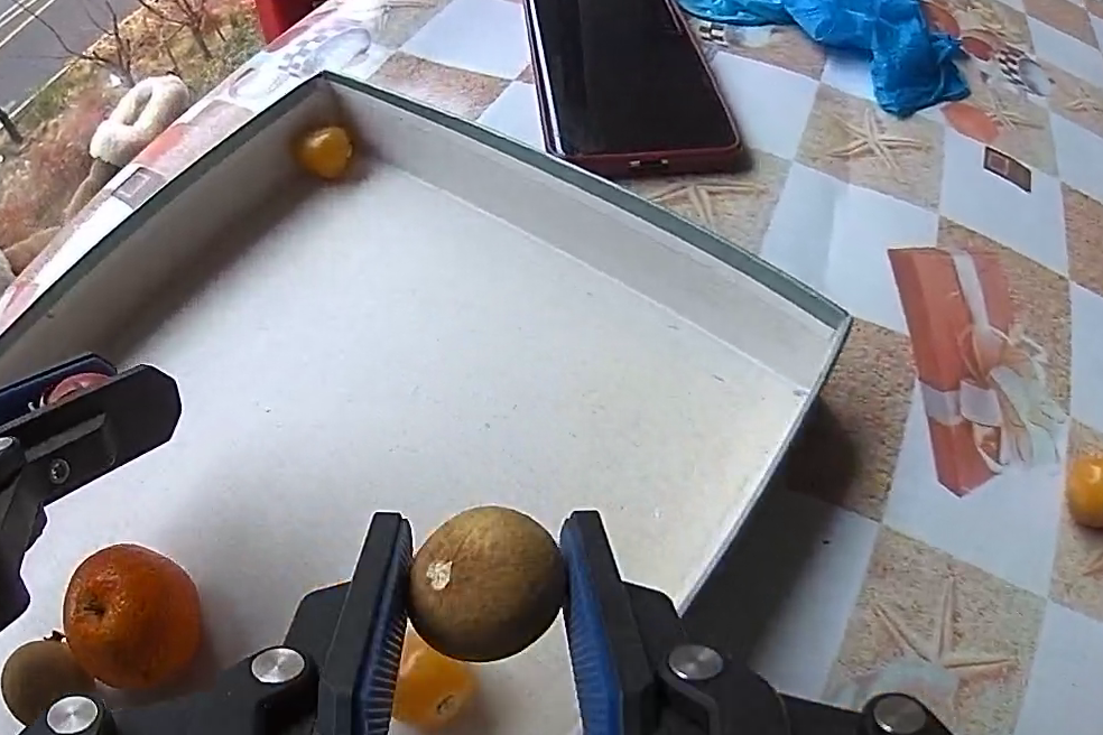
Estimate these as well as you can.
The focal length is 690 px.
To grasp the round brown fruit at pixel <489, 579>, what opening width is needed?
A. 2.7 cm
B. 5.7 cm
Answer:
A
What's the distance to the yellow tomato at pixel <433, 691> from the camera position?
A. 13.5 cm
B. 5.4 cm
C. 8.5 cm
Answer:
A
